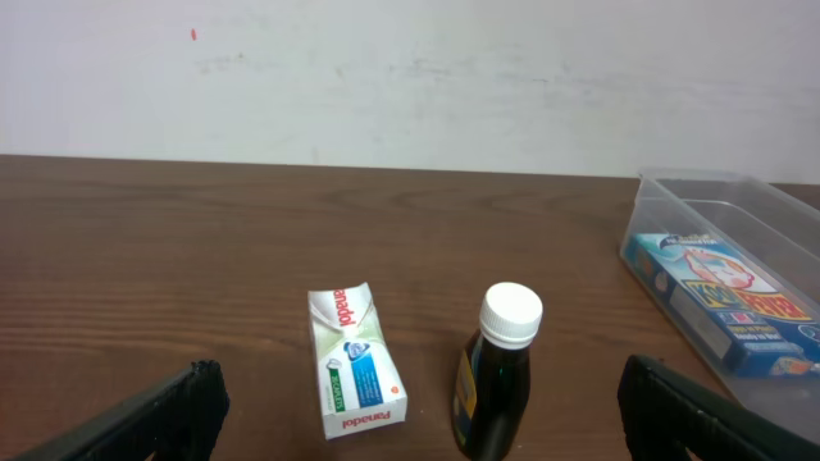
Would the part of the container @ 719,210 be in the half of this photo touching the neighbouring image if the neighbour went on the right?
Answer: yes
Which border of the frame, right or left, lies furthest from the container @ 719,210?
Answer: left
